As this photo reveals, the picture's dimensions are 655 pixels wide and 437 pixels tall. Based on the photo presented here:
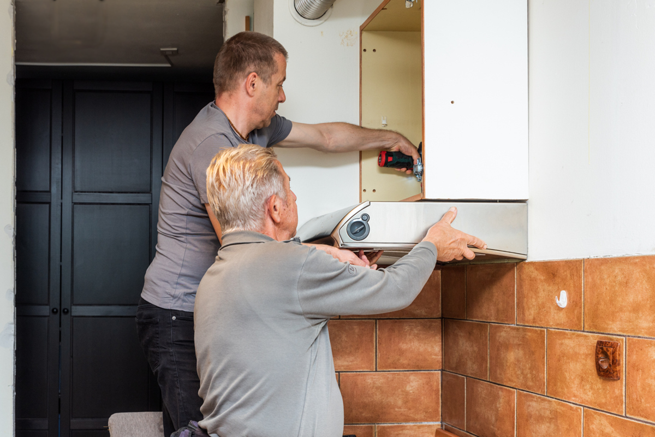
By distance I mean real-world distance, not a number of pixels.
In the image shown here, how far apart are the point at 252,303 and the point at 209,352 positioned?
0.15 m

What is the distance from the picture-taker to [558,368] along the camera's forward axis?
138cm

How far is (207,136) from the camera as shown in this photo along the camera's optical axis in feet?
4.84

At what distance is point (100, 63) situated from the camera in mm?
3615

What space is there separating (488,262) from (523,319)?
229mm

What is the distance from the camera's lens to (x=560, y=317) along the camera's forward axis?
4.52ft

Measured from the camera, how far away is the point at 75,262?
382 cm

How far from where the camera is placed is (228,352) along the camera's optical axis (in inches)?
41.9

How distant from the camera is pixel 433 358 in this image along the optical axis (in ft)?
6.65

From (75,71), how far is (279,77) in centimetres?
258

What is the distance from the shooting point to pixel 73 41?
3250 mm

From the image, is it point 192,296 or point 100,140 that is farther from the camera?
point 100,140

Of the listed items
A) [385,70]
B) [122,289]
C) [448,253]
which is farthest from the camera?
[122,289]

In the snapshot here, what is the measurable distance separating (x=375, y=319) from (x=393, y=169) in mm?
516

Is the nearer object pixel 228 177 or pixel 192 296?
pixel 228 177

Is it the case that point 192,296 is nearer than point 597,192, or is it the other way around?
point 597,192

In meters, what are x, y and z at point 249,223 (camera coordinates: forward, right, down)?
(1.12, -0.15, 0.01)

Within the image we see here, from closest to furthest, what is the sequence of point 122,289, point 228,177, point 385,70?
point 228,177 → point 385,70 → point 122,289

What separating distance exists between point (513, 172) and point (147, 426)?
4.76ft

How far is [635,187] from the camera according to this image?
3.81ft

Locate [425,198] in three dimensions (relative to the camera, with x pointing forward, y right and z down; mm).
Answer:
(1465, 246, -51)

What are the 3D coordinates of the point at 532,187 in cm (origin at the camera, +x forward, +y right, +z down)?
(151, 53, -8)

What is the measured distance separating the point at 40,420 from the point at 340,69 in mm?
3055
